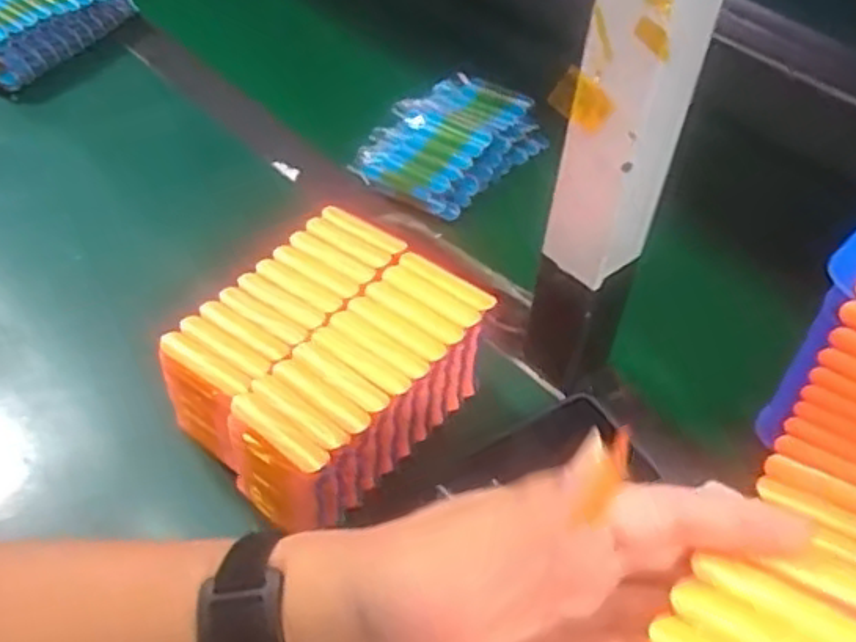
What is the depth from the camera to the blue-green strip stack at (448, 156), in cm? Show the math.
Opposite edges: (384, 193), (512, 92)
Real size across the line of sight ≈ 13.5 cm
Size in the image = √((512 - 384)² + (193 - 92)²) = 163 px
Focal length ≈ 880 px
Distance from the camera = focal length · real size / size in the image = 880 · 13.5 / 163 = 72.9 cm
